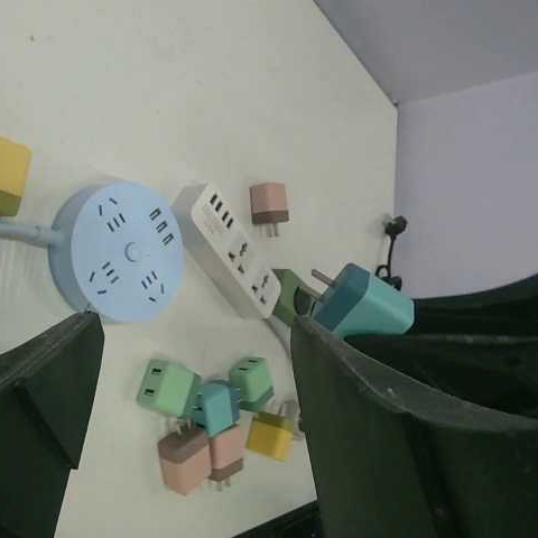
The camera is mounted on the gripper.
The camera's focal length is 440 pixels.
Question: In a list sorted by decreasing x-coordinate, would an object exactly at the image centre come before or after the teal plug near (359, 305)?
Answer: After

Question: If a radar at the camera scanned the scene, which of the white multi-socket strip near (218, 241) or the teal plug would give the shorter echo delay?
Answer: The teal plug

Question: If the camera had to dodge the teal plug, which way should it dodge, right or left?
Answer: Left

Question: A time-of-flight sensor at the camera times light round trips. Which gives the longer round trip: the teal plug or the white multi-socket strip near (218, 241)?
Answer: The white multi-socket strip

